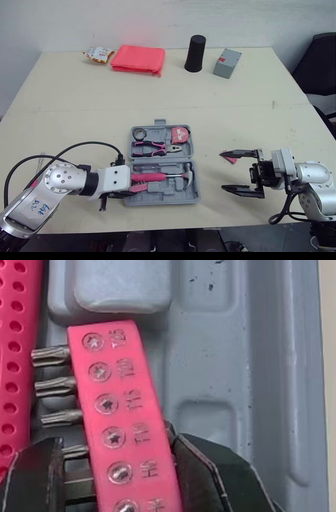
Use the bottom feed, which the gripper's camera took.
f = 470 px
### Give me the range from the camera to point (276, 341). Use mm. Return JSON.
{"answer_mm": 108}

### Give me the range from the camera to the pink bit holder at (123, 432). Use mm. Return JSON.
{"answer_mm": 94}

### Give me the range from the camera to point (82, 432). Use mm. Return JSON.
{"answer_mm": 105}

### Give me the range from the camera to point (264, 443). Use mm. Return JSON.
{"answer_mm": 107}

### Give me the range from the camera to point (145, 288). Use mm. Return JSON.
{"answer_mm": 105}

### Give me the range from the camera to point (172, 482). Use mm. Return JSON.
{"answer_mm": 92}

